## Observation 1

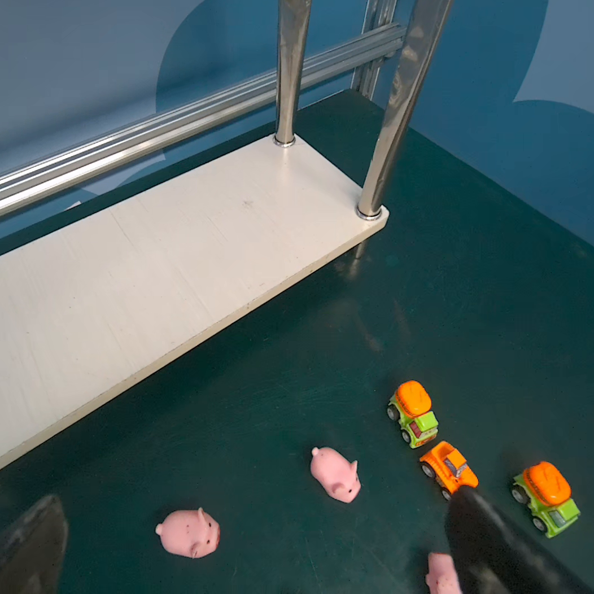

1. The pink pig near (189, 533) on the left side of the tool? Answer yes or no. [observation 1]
yes
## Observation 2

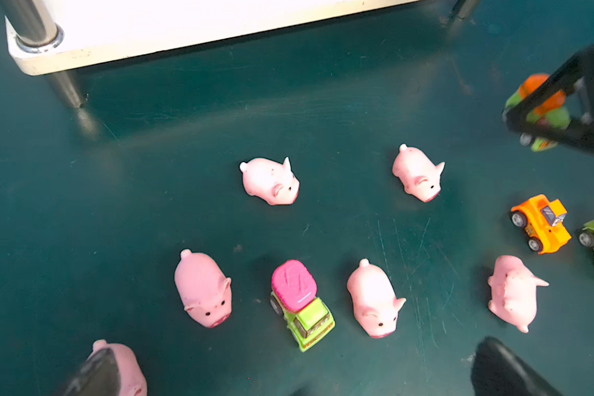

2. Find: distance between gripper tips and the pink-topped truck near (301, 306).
14.3 centimeters
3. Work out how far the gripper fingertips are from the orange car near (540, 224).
29.8 centimeters
